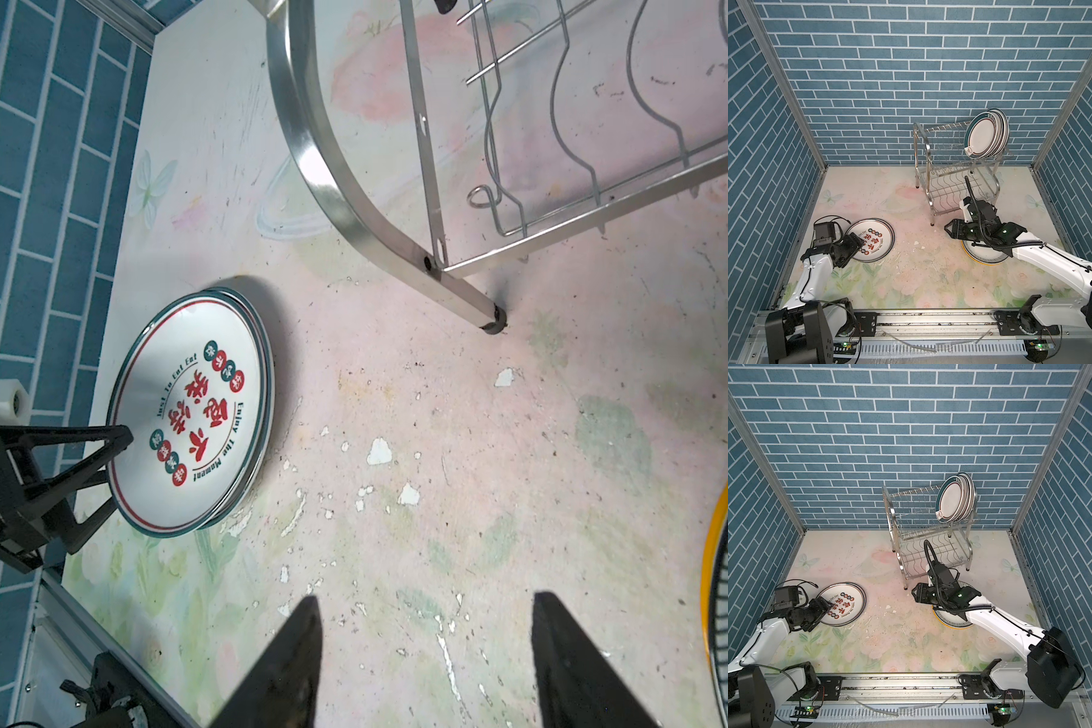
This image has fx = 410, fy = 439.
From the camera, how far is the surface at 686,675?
roughly 15.8 cm

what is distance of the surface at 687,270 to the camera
roughly 18.0 cm

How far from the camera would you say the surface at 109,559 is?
roughly 50.6 cm

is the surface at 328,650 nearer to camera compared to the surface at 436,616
no

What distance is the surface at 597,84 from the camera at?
roughly 22.1 cm

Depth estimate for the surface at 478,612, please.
roughly 22.3 cm

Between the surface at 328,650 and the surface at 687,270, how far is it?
roughly 31.2 cm

